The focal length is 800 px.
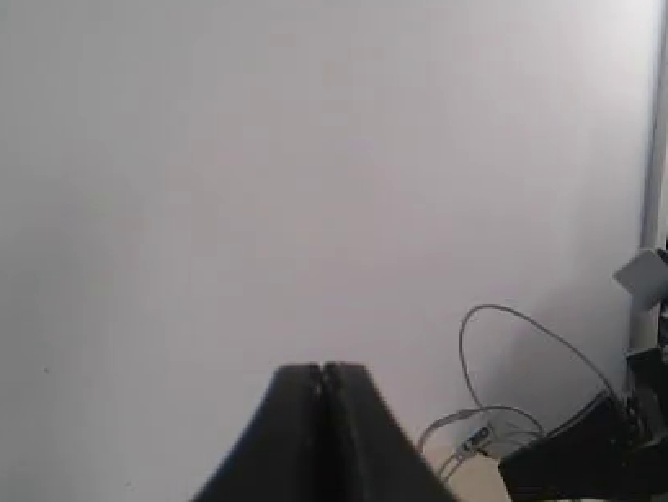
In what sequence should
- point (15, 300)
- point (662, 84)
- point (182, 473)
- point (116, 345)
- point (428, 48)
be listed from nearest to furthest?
point (15, 300) → point (116, 345) → point (182, 473) → point (428, 48) → point (662, 84)

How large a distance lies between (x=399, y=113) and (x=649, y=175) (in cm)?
70.9

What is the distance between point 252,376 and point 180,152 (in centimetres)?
27.0

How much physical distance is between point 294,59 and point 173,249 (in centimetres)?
24.7

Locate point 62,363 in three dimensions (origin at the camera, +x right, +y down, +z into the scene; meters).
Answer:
(-0.246, 0.102, 0.734)

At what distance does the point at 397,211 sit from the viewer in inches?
40.24

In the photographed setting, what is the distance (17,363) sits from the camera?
27.71 inches

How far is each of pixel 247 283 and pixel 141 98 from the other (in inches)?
9.24

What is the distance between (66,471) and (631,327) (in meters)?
1.116

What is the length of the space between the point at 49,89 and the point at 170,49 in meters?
0.128

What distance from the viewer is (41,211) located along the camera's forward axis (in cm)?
69.6

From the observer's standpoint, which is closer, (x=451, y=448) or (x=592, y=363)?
(x=451, y=448)

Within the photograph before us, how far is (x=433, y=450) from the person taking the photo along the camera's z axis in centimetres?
114.6

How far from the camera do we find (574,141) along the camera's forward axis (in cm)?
129.4

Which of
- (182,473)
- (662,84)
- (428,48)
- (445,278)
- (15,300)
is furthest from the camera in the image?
(662,84)

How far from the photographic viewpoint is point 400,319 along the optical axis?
3.494 ft

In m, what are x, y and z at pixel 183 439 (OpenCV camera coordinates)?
(-0.156, 0.194, 0.846)

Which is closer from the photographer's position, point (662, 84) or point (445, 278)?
point (445, 278)

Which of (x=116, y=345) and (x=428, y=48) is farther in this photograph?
(x=428, y=48)

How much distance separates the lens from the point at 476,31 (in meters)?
1.072

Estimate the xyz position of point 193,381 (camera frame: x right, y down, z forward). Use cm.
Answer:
(-14.6, 13.5, 84.3)

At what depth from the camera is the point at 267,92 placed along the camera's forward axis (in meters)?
0.845

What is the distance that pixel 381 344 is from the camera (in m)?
1.045
